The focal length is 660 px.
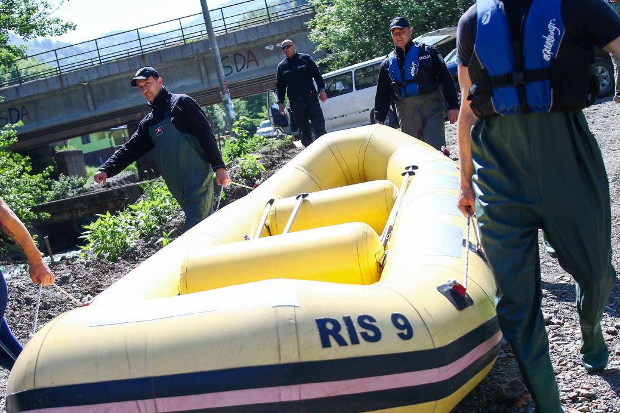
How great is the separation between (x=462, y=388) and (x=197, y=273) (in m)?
1.50

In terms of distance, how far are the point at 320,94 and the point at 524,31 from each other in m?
7.10

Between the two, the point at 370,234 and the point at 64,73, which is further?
the point at 64,73

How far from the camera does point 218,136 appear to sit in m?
16.4

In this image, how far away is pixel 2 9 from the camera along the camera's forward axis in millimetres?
13639

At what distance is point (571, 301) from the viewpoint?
427 centimetres

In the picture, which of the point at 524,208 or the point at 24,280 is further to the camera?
the point at 24,280

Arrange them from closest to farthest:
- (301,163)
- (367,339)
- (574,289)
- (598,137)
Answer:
(367,339) → (574,289) → (301,163) → (598,137)

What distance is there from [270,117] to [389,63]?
8791 mm

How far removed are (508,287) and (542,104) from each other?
74cm

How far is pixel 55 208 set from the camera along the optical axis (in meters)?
17.8

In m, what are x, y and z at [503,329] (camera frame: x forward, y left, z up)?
(2.77, -0.80, -0.51)

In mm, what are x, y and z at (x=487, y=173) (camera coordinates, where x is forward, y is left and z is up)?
(2775, -733, 136)

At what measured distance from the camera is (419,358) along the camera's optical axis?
2529 millimetres

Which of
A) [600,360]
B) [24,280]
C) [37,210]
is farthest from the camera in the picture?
[37,210]

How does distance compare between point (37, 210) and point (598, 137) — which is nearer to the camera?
point (598, 137)

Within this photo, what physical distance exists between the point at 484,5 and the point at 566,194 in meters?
0.83

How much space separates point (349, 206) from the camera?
14.8 feet

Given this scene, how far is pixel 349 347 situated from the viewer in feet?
8.13

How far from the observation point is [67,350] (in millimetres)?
2565

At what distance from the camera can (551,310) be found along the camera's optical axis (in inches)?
165

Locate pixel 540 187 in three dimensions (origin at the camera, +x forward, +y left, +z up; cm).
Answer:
(265, -91, 7)

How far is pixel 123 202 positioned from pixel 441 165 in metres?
13.4
